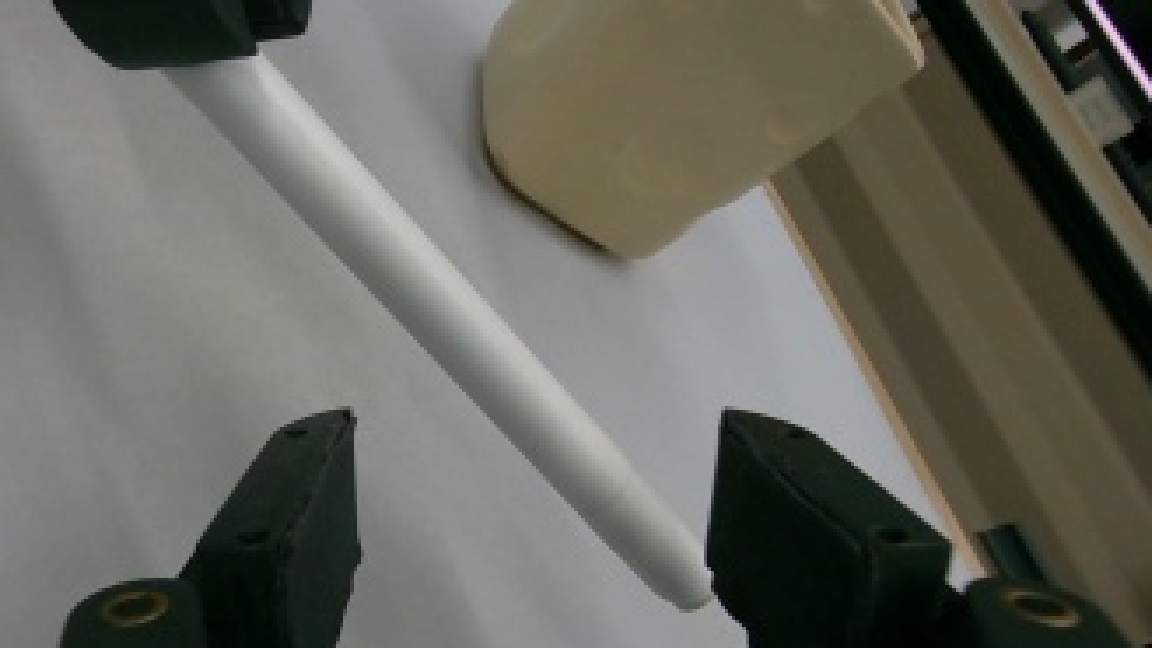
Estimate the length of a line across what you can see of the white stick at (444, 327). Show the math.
Real size ≈ 1.2 cm
Edge pixels: (426, 345), (479, 295)
Size in the image = √((479 - 426)² + (345 - 295)²) = 73 px
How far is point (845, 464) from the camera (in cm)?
8.5
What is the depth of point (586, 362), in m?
0.241
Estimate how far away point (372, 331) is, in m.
0.186
